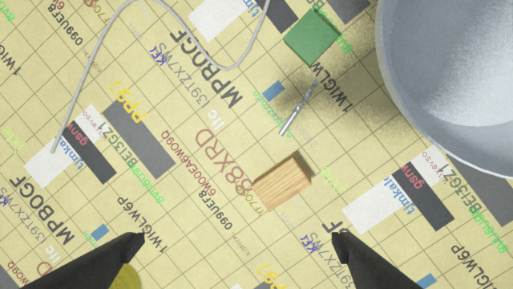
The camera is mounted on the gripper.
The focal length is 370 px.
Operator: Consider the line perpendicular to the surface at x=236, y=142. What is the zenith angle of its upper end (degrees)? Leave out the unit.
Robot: 0
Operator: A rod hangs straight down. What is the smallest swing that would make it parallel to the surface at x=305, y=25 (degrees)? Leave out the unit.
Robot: 90
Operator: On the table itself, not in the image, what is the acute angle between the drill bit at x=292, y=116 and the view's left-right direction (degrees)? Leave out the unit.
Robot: 56
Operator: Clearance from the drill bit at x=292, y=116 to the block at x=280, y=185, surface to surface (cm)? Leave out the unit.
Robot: 2.0
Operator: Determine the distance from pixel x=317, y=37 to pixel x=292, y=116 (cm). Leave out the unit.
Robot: 7.8
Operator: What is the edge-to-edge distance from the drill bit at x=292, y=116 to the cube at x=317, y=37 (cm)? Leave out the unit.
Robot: 1.3
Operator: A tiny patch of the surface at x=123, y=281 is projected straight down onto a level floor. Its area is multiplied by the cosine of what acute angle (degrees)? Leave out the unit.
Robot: 88
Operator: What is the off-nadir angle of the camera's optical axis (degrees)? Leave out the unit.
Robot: 11
